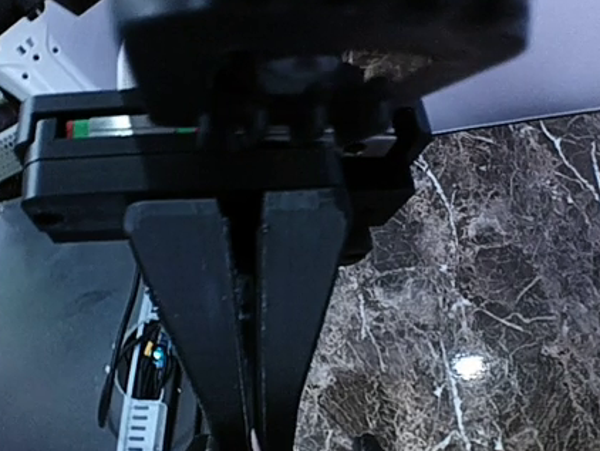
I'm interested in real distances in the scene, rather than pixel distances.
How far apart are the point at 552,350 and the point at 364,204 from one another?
34.0 cm

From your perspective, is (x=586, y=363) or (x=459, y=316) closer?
(x=586, y=363)

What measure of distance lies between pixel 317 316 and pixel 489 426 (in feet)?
1.098

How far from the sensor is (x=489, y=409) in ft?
1.206

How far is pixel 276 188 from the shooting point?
0.101 m

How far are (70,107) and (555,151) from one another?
540 mm

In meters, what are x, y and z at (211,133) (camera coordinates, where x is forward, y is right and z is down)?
(0.099, -0.018, -0.019)

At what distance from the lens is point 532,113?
1.873 ft

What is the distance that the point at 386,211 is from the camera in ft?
0.467

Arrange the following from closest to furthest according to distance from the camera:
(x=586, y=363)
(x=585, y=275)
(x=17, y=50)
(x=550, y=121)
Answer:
(x=17, y=50)
(x=586, y=363)
(x=585, y=275)
(x=550, y=121)

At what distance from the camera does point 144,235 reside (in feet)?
0.304

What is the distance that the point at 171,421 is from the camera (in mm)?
427

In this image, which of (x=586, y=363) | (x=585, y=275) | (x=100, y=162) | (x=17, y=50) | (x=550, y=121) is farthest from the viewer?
(x=550, y=121)

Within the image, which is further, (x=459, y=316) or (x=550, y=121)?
(x=550, y=121)

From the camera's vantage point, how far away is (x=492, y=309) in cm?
42.1

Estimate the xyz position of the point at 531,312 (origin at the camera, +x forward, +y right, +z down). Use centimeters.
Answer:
(40.8, 21.1, 8.0)

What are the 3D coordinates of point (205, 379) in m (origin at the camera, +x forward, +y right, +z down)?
(0.095, -0.019, 0.032)

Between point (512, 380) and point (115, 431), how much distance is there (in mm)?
374

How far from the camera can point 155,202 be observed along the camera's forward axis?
9.3cm

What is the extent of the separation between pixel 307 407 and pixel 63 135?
1.201 feet

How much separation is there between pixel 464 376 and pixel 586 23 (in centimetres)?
42.1

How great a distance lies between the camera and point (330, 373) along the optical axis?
0.425 m

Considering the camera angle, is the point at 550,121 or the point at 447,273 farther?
the point at 550,121
